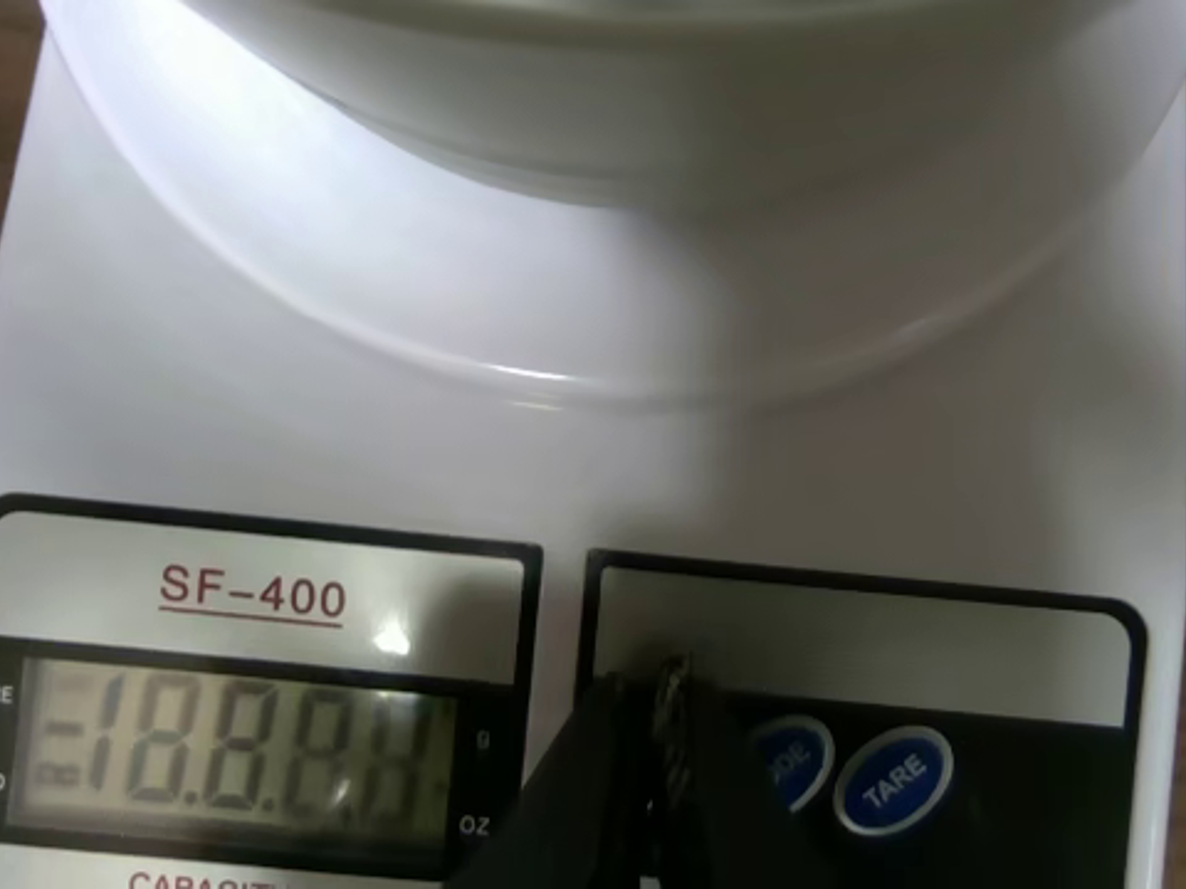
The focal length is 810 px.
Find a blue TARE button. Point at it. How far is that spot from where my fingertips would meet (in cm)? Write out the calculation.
Where the fingertips would meet: pixel (647, 728), depth ~ 9.5 cm
Blue TARE button: pixel (898, 774), depth ~ 9.6 cm
Forward = object depth - fingertip depth = 9.6 - 9.5 = 0.1 cm
Right of the fingertips ~ 3.0 cm
Down from the fingertips ~ 0.6 cm
Straight-line distance = sqrt(forward**2 + right**2 + down**2) = sqrt(0.1**2 + 3.0**2 + 0.6**2) = 3.1 cm
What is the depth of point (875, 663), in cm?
9.6
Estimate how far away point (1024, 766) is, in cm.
9.6
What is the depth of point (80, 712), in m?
0.095
